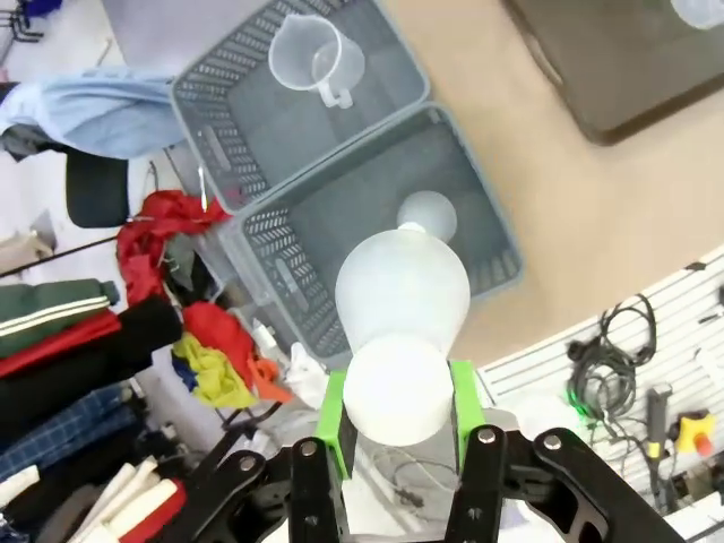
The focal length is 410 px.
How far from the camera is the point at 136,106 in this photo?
1.241 m

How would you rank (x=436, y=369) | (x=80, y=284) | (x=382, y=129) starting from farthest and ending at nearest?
(x=80, y=284) → (x=382, y=129) → (x=436, y=369)

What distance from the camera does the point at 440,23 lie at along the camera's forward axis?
1.596 ft

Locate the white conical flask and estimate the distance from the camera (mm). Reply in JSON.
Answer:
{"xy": [402, 298], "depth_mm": 182}

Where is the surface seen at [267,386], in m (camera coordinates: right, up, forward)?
(-0.407, -0.450, 1.634)

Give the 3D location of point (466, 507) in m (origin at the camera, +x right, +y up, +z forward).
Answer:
(0.022, -0.049, 0.077)

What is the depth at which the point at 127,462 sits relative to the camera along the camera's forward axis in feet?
3.736

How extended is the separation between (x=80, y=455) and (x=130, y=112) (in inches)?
45.74

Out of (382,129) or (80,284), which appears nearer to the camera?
(382,129)

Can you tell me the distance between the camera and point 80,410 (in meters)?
0.958

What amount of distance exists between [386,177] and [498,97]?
0.194 metres

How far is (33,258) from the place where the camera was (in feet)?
7.093

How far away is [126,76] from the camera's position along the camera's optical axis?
1.167 meters

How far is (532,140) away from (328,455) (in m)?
0.519

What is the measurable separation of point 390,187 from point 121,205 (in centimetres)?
125.4

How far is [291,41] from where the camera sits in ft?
1.522

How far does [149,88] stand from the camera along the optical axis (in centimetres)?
124.5

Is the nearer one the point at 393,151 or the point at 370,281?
the point at 370,281
